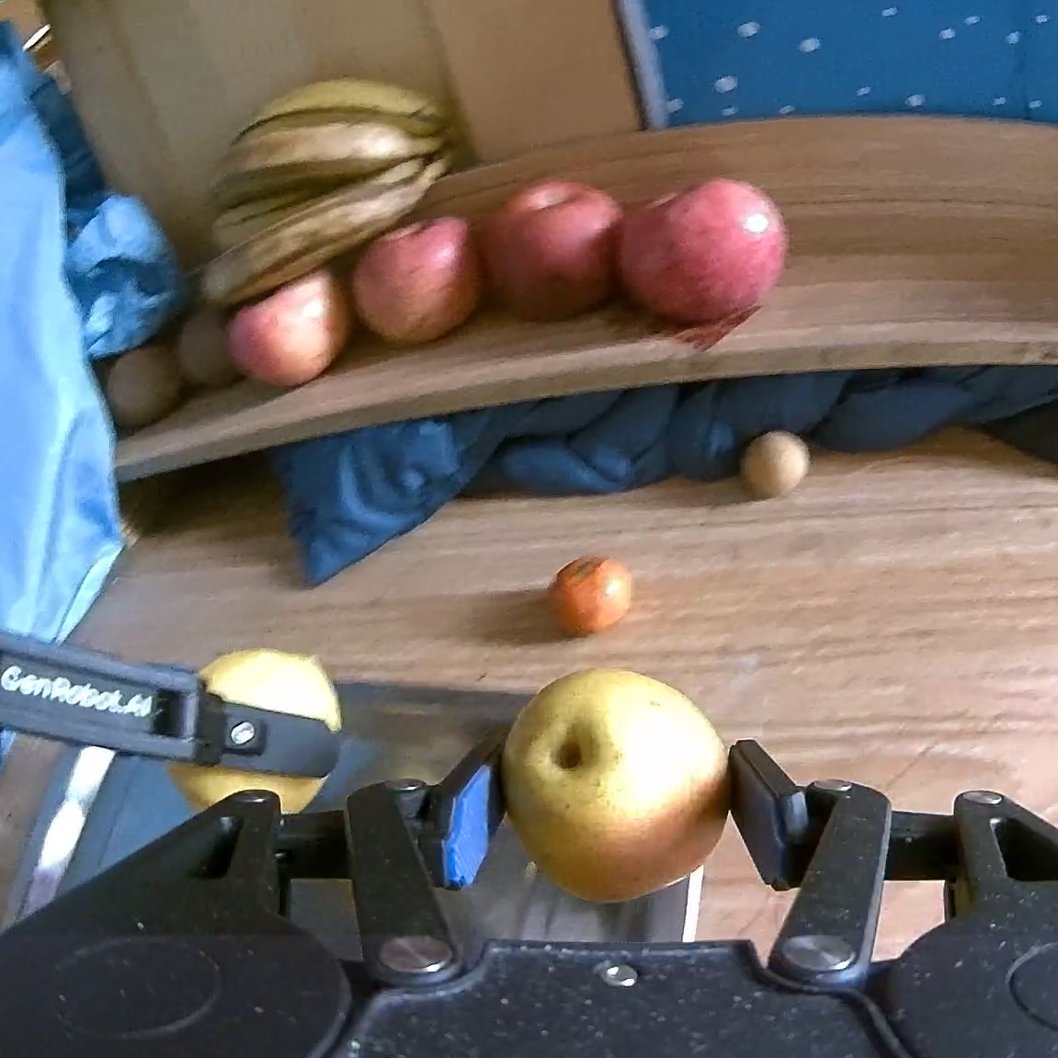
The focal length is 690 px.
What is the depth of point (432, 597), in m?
0.296
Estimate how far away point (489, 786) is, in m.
0.123
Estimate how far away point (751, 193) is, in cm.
24.0
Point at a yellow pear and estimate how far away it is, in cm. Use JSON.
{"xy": [611, 784], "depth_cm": 12.0}
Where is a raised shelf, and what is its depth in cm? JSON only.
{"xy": [933, 324], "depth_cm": 24.5}
